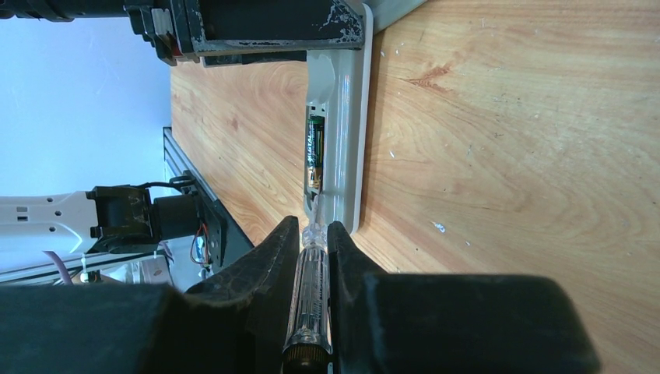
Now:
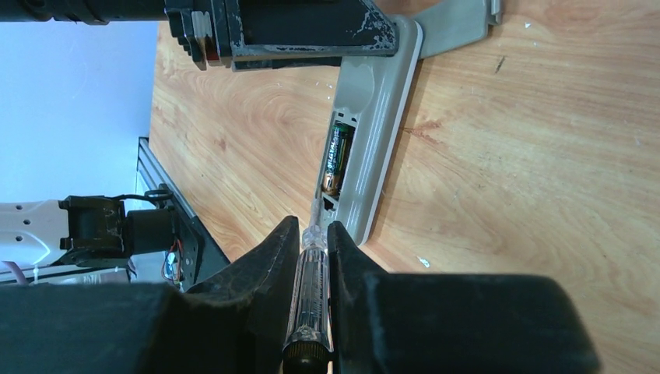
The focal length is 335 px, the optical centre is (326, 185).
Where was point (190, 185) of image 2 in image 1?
[210, 168]
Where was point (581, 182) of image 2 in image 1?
[620, 115]
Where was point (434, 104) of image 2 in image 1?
[441, 47]
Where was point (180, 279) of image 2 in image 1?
[209, 262]
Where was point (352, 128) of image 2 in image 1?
moved
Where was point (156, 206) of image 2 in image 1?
[181, 192]
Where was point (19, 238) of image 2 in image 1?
[52, 229]
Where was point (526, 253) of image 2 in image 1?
[554, 208]
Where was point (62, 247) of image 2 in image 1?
[93, 235]
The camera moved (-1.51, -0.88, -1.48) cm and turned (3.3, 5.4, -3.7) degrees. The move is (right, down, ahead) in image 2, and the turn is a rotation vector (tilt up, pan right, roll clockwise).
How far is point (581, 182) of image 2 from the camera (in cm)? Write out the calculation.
Same point in image 1: (620, 115)
Lens distortion: small
With the camera's turn undone = (620, 115) rotated by (-3.3, -5.4, 3.7) degrees = (569, 156)
Shift in y = 156 − 182 = -26 px
Pixels from centre = 156 − 185 = -29 px
Depth = (focal length × move down − pixels from centre × move ahead) ÷ shift = (335 × (-0.88) − (-29) × (-1.48)) ÷ (-26) = (-294.8 − 42.92) ÷ (-26) = -337.72 ÷ (-26) = 13.0 cm
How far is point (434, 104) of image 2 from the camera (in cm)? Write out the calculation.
Same point in image 1: (441, 47)
Lens distortion: small
With the camera's turn undone = (441, 47) rotated by (-3.3, -5.4, 3.7) degrees = (412, 79)
Shift in y = 79 − 104 = -25 px
Pixels from centre = 79 − 185 = -106 px
Depth = (focal length × move down − pixels from centre × move ahead) ÷ shift = (335 × (-0.88) − (-106) × (-1.48)) ÷ (-25) = (-294.8 − 156.88) ÷ (-25) = -451.68 ÷ (-25) = 18.1 cm
